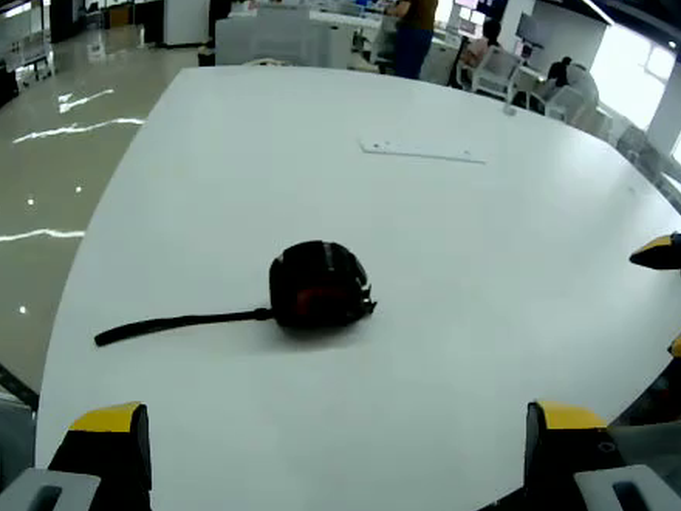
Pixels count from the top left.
Order the surface at [578, 58] and the surface at [615, 168] by distance to the camera: which is closest?
Answer:
The surface at [615, 168]
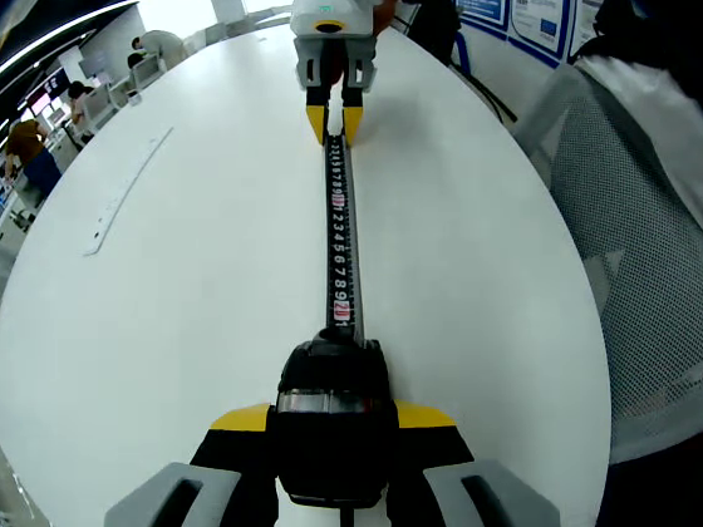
Order the surface at [216, 236] and the surface at [176, 308] by distance to the camera: which is closest?
Answer:
The surface at [176, 308]
